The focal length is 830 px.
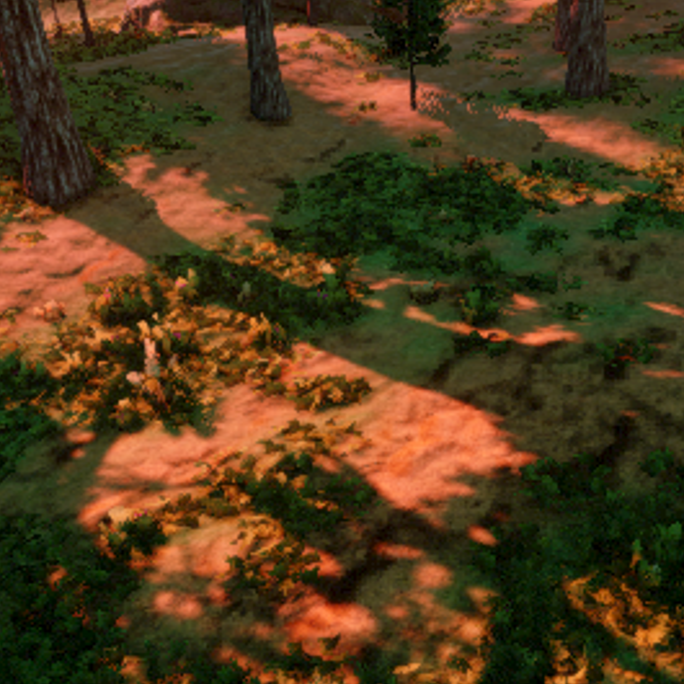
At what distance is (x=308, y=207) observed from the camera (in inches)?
644

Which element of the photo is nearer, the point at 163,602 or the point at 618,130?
the point at 163,602

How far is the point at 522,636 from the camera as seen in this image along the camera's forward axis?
5.97 m

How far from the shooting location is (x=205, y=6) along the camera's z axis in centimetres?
2968

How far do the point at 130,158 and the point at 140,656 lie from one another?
1331 cm

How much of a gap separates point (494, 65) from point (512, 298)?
1490 cm

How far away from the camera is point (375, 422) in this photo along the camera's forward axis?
381 inches

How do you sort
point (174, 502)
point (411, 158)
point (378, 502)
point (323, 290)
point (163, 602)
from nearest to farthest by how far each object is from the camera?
1. point (163, 602)
2. point (378, 502)
3. point (174, 502)
4. point (323, 290)
5. point (411, 158)

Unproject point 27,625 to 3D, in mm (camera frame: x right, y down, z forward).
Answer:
(-2795, 2548, 7103)

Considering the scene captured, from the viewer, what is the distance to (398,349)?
448 inches

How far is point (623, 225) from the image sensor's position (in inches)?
614

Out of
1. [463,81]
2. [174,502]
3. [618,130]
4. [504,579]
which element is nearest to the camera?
[504,579]

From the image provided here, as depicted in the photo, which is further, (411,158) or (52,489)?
(411,158)

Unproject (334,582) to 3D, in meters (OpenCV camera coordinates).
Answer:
(-0.06, 2.17, 7.11)

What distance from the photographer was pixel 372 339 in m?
11.7

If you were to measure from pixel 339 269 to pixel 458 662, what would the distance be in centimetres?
858

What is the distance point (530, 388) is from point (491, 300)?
2325 millimetres

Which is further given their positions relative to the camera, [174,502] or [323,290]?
[323,290]

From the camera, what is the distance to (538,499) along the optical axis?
304 inches

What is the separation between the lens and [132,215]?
52.5 ft

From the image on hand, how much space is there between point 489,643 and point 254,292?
8.38 m

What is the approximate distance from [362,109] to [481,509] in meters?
15.4

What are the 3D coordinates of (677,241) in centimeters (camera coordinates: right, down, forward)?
(589, -162, 1484)
